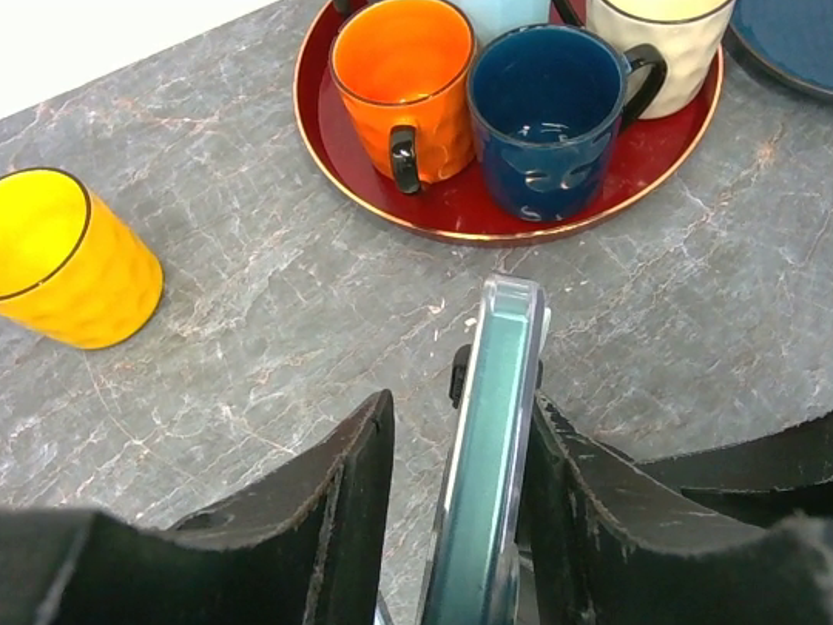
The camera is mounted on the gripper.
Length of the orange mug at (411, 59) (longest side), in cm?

11.3 cm

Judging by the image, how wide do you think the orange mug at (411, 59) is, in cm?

7.7 cm

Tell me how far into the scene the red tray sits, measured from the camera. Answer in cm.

39.6 cm

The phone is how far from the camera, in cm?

9.5 cm

